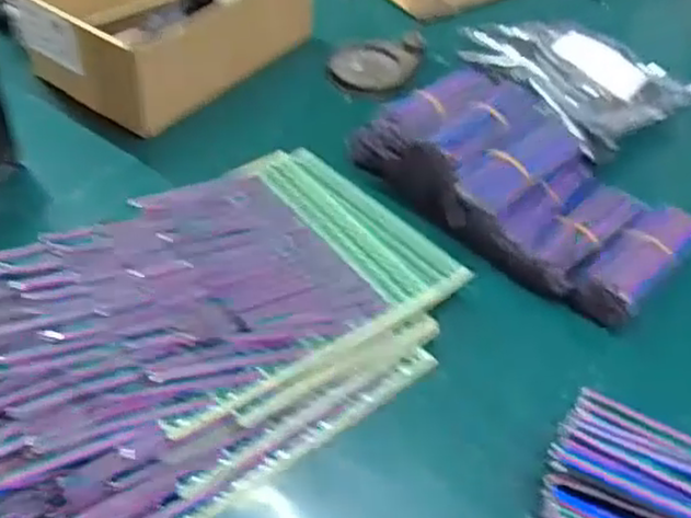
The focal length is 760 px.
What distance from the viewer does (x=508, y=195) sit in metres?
0.53

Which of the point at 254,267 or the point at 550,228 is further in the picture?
the point at 550,228

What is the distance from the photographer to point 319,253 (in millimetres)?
501

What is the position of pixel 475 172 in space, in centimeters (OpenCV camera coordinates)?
(8.8, -5.9, 53.1)

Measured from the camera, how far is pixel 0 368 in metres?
0.39

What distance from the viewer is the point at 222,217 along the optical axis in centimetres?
50.3

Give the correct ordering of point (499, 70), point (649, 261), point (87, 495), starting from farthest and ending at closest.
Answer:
point (499, 70) > point (649, 261) > point (87, 495)

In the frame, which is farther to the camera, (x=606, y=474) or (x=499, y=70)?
(x=499, y=70)

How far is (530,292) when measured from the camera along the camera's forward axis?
546 millimetres

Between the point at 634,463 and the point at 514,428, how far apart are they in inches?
2.59

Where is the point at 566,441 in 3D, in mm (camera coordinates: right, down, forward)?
(121, 101, 438)

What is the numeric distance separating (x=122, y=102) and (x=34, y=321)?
251mm

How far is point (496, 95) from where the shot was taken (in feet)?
1.92

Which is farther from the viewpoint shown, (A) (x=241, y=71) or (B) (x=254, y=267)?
(A) (x=241, y=71)

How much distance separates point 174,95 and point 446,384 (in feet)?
1.01

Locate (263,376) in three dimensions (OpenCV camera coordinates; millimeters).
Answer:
(-47, 67, 431)

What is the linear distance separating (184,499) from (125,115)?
330mm

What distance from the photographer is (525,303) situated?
536mm

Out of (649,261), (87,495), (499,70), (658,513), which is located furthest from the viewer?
(499,70)

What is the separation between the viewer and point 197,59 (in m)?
0.60

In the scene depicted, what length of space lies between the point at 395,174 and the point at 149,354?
0.854 ft

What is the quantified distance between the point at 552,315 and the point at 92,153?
371 millimetres

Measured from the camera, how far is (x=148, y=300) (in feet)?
1.43
